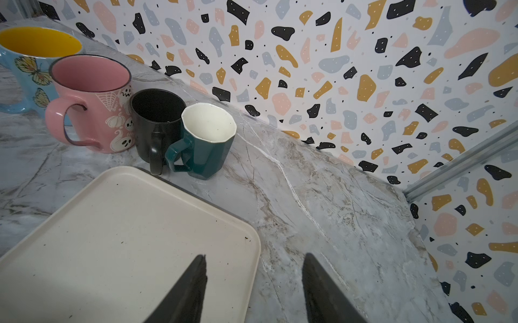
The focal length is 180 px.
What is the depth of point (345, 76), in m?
0.436
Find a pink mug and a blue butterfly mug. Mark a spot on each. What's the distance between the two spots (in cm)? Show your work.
Pink mug: pixel (92, 80), depth ≈ 28.3 cm
Blue butterfly mug: pixel (49, 42), depth ≈ 28.2 cm
Gap in the image plane ≈ 8.5 cm
Depth gap = 28.3 - 28.2 = 0.1 cm
Distance = √(gap in the image plane² + depth gap²) = √(8.5² + 0.1²) = 8.5 cm
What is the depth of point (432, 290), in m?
0.374
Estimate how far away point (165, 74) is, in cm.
53.6
